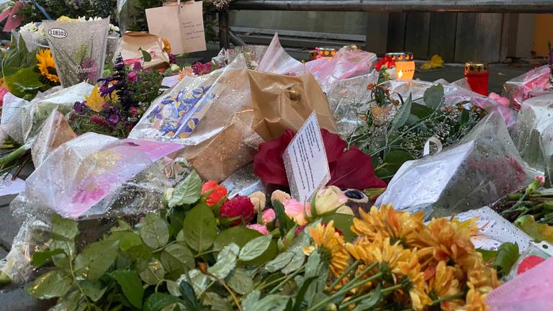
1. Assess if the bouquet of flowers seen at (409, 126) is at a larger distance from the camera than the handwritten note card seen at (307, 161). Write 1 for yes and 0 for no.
1
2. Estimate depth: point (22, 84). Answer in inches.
~133.0 in
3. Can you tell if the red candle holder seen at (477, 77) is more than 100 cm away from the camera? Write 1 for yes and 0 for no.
1
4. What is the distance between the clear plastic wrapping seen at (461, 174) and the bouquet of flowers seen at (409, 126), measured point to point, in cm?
~48.7 cm
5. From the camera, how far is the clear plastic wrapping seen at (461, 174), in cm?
~184.8 cm
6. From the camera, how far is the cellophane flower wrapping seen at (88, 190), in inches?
~70.7 in
